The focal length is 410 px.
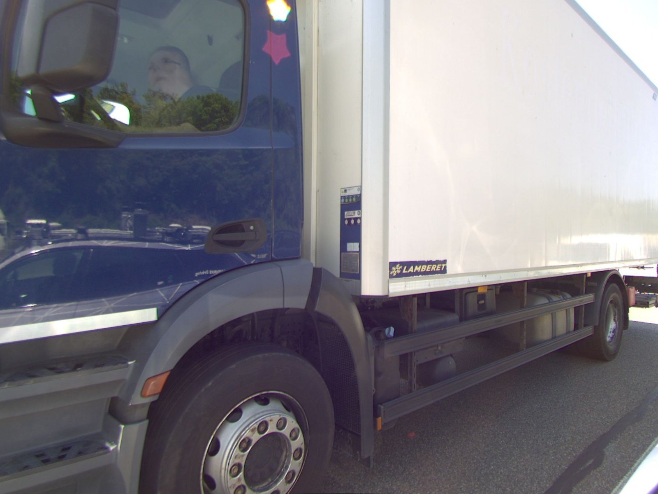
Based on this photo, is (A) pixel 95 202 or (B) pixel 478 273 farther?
(B) pixel 478 273

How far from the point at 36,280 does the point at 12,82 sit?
27.0 inches

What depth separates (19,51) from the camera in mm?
1461

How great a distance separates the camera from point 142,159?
1.68m

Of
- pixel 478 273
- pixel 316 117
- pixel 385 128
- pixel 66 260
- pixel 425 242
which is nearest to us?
pixel 66 260

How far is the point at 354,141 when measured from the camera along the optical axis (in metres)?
2.64

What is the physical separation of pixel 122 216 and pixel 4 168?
1.28 ft

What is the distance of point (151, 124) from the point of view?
187 centimetres

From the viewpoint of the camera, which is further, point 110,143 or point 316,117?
point 316,117

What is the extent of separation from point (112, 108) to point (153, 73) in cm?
18

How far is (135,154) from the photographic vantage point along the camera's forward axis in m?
1.64

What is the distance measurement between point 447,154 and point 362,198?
71 centimetres

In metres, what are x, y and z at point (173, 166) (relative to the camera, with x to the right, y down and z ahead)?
(-0.65, -0.32, 1.73)

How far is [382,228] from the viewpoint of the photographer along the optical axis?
95.2 inches

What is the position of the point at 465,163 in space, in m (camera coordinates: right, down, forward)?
(0.99, -0.58, 2.91)

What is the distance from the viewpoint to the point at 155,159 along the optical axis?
5.54 ft

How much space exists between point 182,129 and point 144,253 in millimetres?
645

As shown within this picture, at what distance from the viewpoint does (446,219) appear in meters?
2.77

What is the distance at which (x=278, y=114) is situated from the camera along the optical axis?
2.08 metres

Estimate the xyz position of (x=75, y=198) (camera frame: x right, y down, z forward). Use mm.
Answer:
(-936, -174, 1549)

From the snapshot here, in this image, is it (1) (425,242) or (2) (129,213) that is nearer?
(2) (129,213)

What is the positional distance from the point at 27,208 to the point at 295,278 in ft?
5.37

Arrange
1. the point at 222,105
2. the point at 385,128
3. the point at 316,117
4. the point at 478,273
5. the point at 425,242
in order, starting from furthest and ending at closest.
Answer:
the point at 478,273 → the point at 425,242 → the point at 385,128 → the point at 316,117 → the point at 222,105
